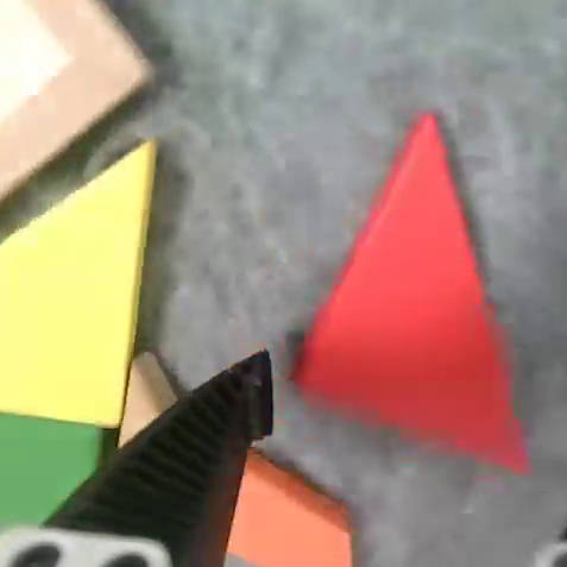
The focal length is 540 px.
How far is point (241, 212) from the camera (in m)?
0.12
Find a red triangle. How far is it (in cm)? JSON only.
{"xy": [411, 308], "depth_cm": 12.2}
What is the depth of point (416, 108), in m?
0.12
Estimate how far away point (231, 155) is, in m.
0.12
